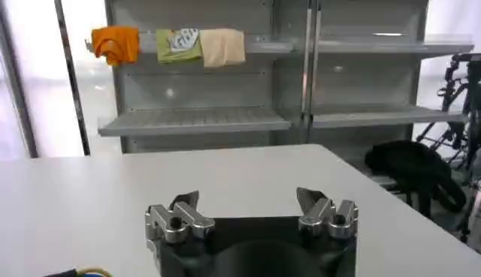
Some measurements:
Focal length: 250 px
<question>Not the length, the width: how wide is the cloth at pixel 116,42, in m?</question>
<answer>Roughly 0.184 m.</answer>
